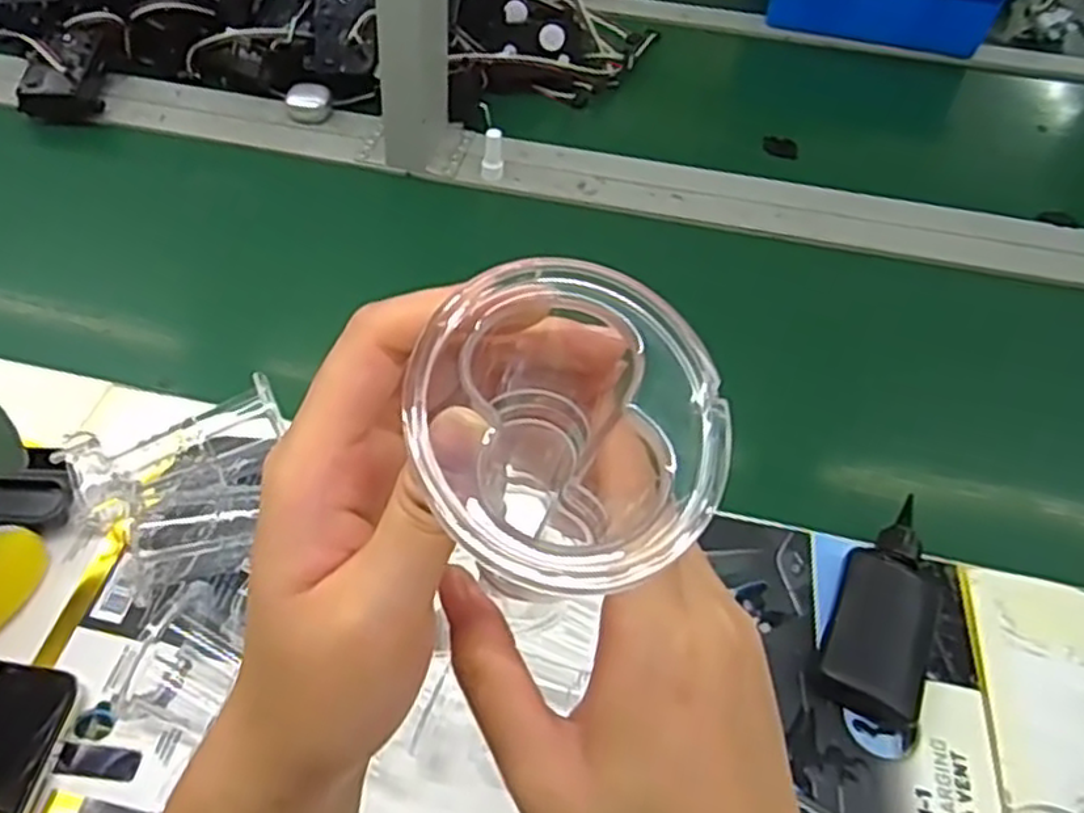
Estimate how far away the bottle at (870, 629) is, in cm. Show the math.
Endpoints: (909, 494), (867, 720)
True size: about 13.7 cm
Apparent size = sqrt((909 - 867)^2 + (720 - 494)^2) = 230 px
Focal length: about 840 px
Depth = focal length * true size / apparent size = 840 * 13.7 / 230 = 50.0 cm
